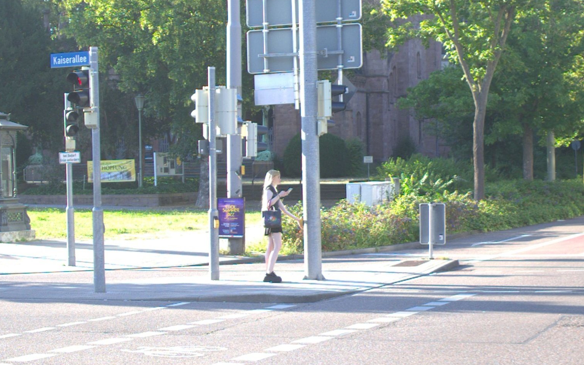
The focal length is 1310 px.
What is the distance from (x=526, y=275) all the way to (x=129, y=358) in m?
11.4

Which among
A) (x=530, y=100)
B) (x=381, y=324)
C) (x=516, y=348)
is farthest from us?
(x=530, y=100)

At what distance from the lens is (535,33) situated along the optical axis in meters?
49.3

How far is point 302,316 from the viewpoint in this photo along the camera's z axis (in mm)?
15430

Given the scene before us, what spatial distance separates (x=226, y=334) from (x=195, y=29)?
127ft

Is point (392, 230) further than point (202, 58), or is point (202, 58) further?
point (202, 58)

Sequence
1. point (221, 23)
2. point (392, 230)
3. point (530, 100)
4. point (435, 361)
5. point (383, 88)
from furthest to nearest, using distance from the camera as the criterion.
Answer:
point (383, 88), point (221, 23), point (530, 100), point (392, 230), point (435, 361)

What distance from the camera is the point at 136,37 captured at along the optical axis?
54031 millimetres

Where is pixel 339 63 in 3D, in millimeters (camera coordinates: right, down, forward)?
(772, -1912, 21236)

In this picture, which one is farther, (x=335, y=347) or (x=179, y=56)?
(x=179, y=56)

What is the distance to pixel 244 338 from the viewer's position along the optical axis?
43.0 feet

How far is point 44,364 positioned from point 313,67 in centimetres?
1071

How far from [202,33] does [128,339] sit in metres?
39.2

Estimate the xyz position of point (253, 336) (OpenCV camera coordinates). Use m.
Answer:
(-0.39, 1.54, 13.28)

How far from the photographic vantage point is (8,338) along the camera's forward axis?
13.2 metres

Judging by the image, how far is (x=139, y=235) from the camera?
34.8 m

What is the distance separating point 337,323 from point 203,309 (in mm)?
2516

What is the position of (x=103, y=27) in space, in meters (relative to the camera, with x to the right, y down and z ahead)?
(-7.84, -6.42, 54.66)

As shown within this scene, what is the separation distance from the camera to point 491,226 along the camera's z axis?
1516 inches

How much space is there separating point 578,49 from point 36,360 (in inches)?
1637

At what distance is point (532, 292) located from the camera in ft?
60.6

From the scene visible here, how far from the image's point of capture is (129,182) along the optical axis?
62.0 m

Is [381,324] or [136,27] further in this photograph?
[136,27]
